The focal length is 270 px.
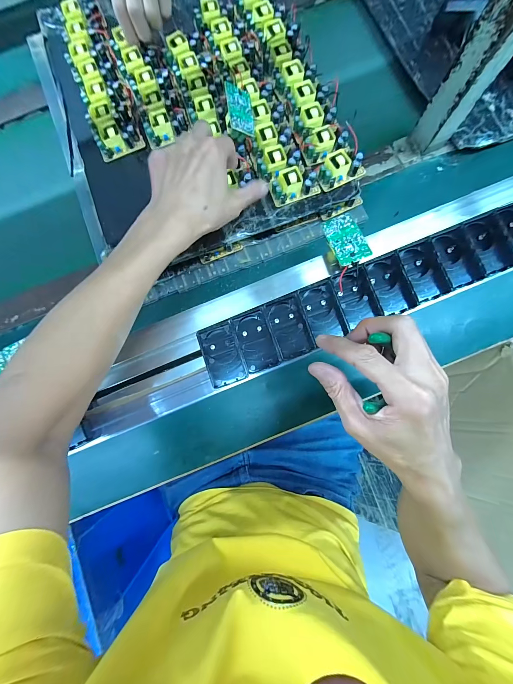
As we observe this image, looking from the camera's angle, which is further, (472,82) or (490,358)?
(490,358)

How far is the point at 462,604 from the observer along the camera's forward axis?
25.4 centimetres

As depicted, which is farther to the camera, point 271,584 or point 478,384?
point 478,384

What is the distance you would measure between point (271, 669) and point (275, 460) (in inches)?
12.78

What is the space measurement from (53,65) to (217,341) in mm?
518

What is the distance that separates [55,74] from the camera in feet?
1.37

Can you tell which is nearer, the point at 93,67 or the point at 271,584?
the point at 271,584

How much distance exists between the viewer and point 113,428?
33.1 centimetres

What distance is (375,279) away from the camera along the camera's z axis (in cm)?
32.6

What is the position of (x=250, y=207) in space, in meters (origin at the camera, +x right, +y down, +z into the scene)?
(-0.008, -0.185, 0.364)

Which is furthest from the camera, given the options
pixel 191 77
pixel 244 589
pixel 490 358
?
pixel 490 358

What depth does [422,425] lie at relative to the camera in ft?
0.65

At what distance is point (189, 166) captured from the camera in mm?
267

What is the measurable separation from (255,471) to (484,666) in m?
0.34

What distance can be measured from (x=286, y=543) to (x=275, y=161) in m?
0.52

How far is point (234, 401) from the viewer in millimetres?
378

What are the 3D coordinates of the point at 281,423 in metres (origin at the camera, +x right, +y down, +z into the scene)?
(0.037, 0.118, 0.383)

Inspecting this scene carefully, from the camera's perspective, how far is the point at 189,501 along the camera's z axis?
0.49 metres

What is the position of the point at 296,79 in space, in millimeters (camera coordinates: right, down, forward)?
(56, -365, 368)

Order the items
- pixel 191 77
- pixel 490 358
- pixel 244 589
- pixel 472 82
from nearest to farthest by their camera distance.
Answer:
pixel 244 589 → pixel 472 82 → pixel 191 77 → pixel 490 358

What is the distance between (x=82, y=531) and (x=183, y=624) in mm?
290

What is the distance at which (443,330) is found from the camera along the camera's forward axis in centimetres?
37.8

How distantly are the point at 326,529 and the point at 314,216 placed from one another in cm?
49.3
